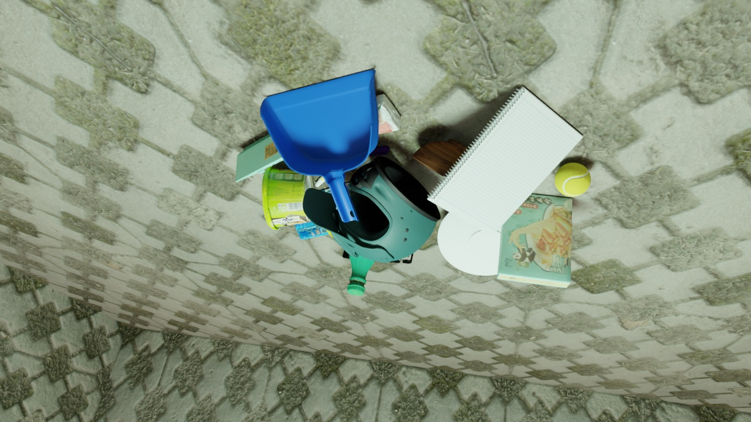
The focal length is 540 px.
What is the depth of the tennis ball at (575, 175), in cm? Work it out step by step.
Endpoints: (554, 179), (590, 179)
Real size ≈ 6.9 cm
Size in pixels = 590 - 554 = 36 px
Depth = focal length * real size / size in pixels = 540 * 6.9 / 36 = 103.5 cm
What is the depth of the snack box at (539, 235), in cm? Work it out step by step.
Endpoints: (535, 193), (535, 284)
Real size ≈ 19.2 cm
Size in pixels = 284 - 193 = 91 px
Depth = focal length * real size / size in pixels = 540 * 19.2 / 91 = 113.9 cm
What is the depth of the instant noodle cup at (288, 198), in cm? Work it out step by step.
Endpoints: (274, 167), (274, 230)
Real size ≈ 14.3 cm
Size in pixels = 230 - 167 = 63 px
Depth = focal length * real size / size in pixels = 540 * 14.3 / 63 = 122.6 cm
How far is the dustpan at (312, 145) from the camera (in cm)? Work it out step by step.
Endpoints: (345, 75), (345, 222)
Real size ≈ 26.9 cm
Size in pixels = 222 - 75 = 147 px
Depth = focal length * real size / size in pixels = 540 * 26.9 / 147 = 98.8 cm
